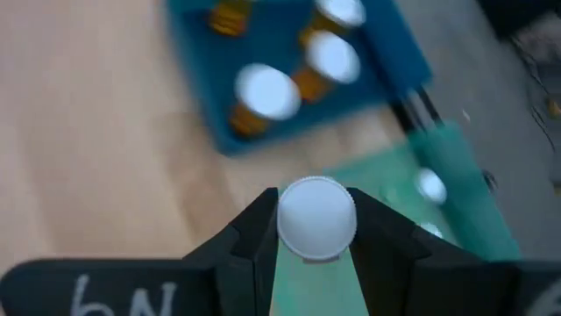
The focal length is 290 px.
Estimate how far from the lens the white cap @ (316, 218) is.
8.8 cm
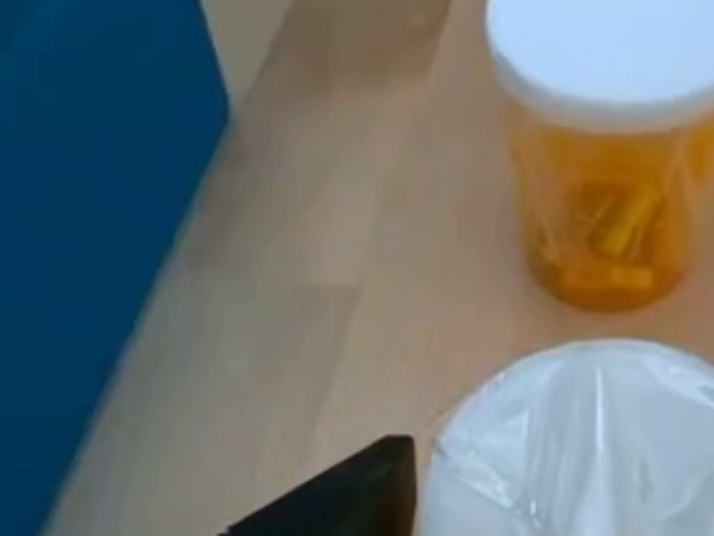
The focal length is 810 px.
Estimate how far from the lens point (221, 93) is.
22.4 cm
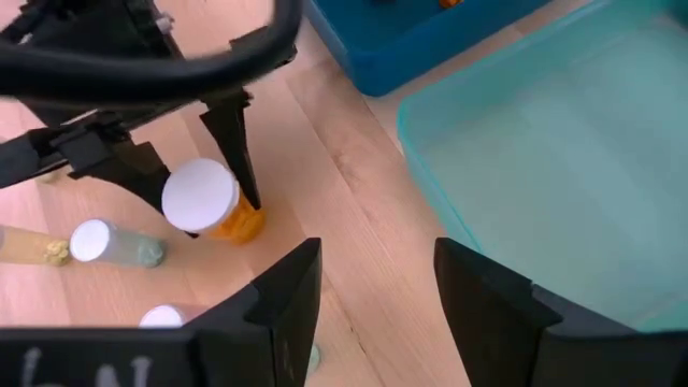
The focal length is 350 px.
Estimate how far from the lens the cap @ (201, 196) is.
19.8 cm
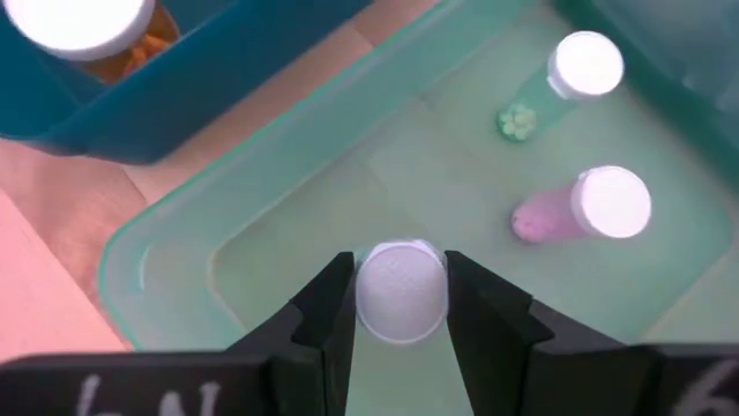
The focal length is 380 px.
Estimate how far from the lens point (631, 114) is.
19.5 cm
